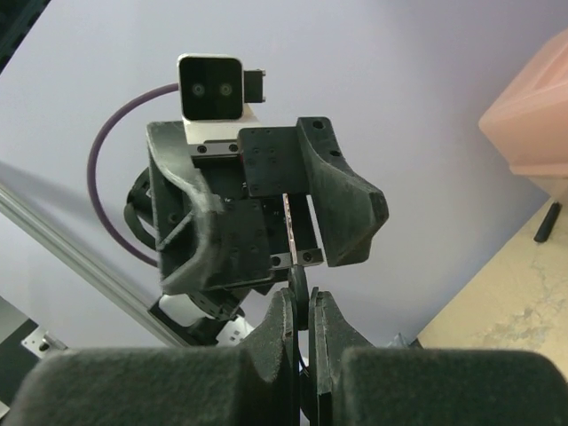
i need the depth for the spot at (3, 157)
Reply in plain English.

From the lens, the spot at (3, 157) is about 781 mm away.

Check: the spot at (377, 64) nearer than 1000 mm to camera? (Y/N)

Y

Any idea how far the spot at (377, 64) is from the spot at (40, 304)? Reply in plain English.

A straight line from the spot at (377, 64) to the spot at (40, 304) would be 891 mm long.

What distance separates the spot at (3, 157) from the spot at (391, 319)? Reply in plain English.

The spot at (391, 319) lies at a distance from the spot at (3, 157) of about 826 mm.

